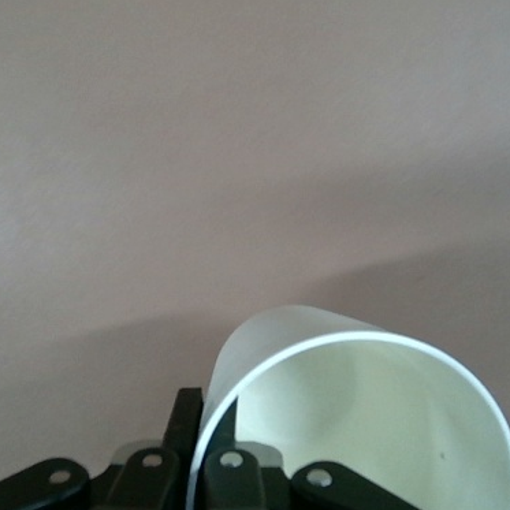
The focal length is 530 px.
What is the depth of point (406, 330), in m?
0.286
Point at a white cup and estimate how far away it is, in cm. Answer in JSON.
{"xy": [326, 386], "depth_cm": 19.9}
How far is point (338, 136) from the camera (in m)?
0.277
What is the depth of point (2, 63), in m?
0.267
